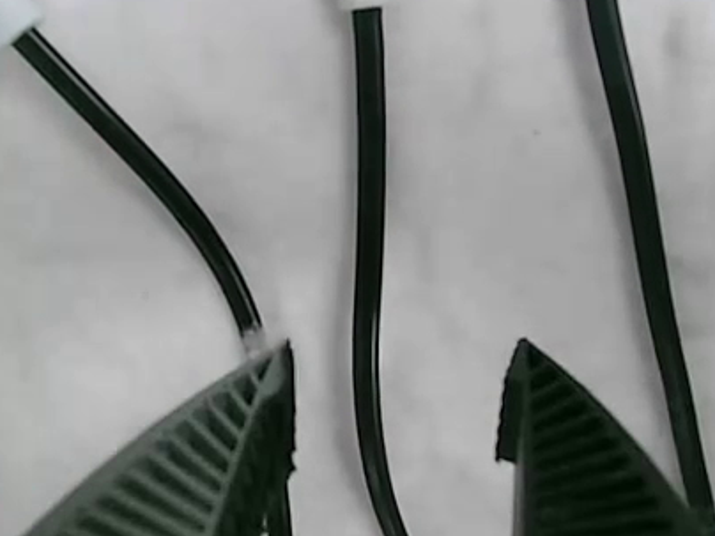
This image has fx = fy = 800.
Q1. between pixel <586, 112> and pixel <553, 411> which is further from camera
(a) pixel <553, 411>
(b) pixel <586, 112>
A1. b

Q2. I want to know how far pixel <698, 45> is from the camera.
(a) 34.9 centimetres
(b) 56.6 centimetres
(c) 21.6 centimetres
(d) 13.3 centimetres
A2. d

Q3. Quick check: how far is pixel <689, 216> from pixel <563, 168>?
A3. 2.5 centimetres

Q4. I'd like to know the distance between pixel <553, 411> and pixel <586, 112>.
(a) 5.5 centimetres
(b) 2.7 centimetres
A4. a

